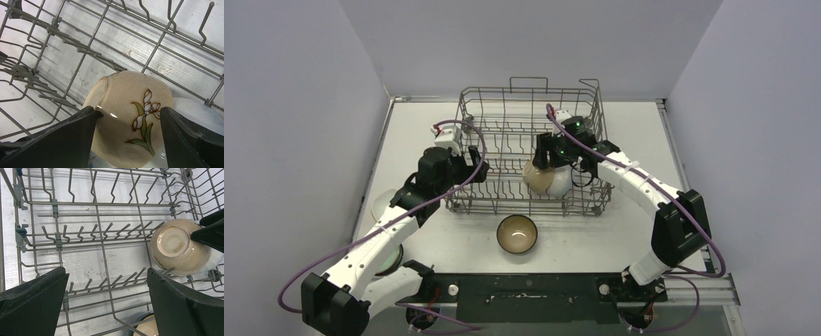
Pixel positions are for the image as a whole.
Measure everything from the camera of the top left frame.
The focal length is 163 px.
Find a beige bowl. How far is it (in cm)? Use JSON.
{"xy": [130, 120], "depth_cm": 14.4}
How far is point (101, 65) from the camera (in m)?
0.322
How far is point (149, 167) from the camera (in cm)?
15.9
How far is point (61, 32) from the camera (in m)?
0.324
